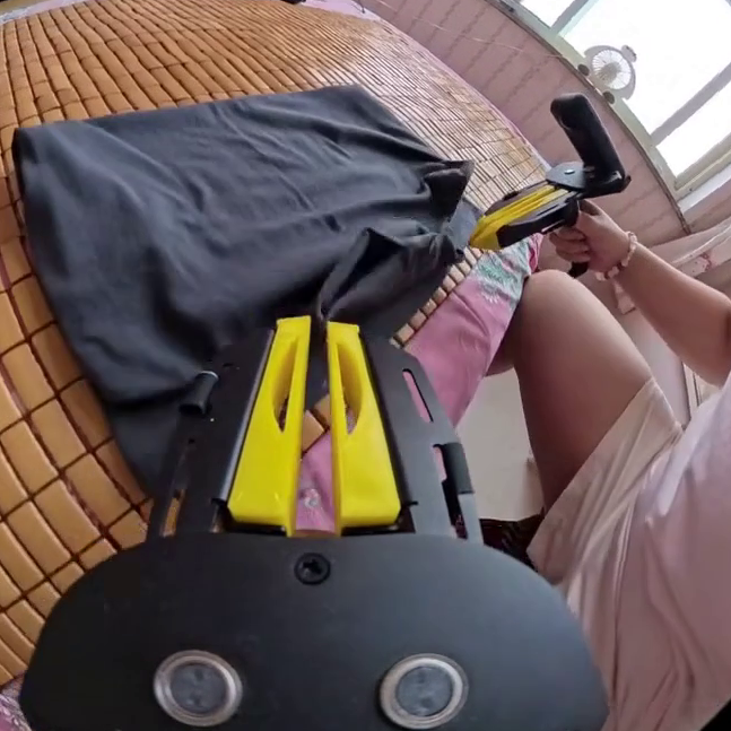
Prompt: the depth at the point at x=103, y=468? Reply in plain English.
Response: Approximately 0.152 m.

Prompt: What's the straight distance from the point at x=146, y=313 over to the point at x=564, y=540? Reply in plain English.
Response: My estimate is 0.513 m.

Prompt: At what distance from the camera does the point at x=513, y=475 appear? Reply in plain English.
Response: Approximately 1.247 m.

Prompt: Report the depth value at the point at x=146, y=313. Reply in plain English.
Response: Its depth is about 0.182 m.

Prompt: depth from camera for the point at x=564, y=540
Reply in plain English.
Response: Around 0.342 m.

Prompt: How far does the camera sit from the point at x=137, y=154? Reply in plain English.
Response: I'd estimate 0.203 m.

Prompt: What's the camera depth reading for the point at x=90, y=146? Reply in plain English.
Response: Maybe 0.166 m.

